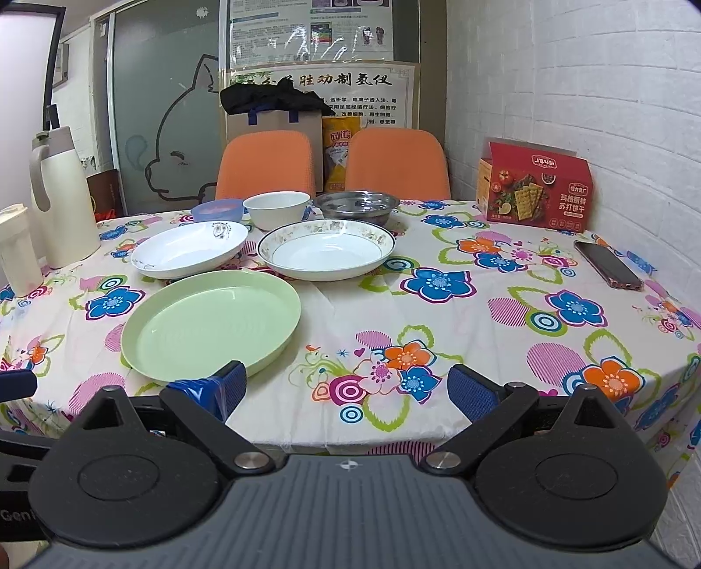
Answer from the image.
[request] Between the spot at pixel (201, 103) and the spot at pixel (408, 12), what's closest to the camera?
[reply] the spot at pixel (408, 12)
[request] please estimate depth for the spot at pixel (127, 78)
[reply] 1214 mm
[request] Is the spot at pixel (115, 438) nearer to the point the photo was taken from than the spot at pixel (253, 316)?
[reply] yes
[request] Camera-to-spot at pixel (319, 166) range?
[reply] 1333 mm
